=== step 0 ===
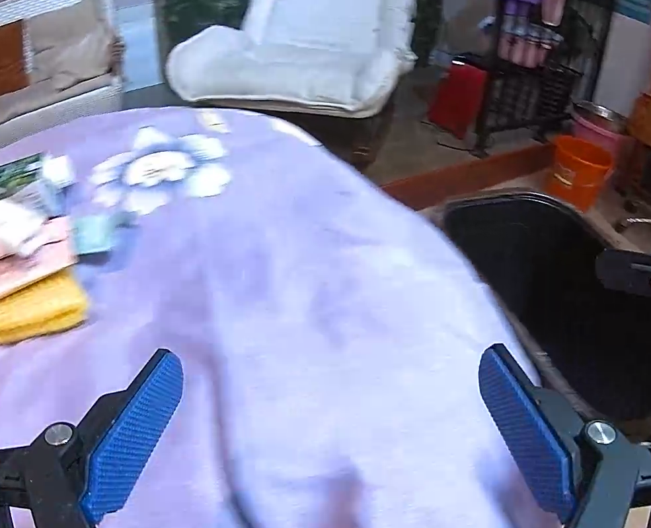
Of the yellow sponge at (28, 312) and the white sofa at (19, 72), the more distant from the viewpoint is the white sofa.
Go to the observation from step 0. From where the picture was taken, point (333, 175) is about 354 mm away.
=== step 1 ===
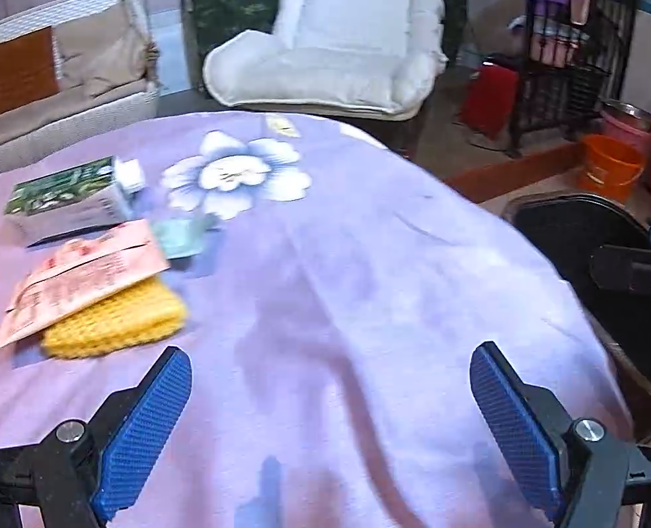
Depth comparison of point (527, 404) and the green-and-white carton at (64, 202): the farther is the green-and-white carton at (64, 202).
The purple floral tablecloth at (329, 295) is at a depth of 251 mm.
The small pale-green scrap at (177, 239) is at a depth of 293 mm.
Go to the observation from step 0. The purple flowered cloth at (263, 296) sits 240 mm from the camera.
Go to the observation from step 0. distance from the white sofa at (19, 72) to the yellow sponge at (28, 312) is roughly 1703 mm
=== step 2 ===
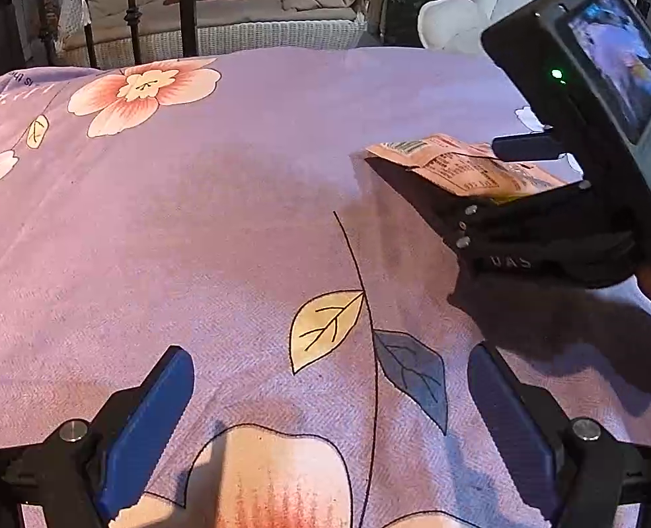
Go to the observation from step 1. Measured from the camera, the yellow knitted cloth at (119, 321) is 216 mm away.
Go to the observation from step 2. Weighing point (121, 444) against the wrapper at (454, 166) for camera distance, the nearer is point (121, 444).
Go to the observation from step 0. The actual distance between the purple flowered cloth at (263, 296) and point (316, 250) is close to 53 mm.
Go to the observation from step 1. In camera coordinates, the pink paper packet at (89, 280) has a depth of 232 mm.
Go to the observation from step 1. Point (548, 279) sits 247 mm from the camera.
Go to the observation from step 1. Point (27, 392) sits 190 mm from the camera.
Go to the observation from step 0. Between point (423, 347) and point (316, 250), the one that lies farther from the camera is point (316, 250).
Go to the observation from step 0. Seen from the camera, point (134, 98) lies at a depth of 2012 mm.
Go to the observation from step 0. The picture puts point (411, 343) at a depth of 208 mm.
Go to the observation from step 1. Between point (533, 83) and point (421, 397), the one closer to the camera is point (421, 397).
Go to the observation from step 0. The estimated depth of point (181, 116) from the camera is 420 mm.
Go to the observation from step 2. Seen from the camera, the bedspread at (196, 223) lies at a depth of 232 mm.
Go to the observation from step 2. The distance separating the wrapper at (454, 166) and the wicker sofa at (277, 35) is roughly 1144 mm.
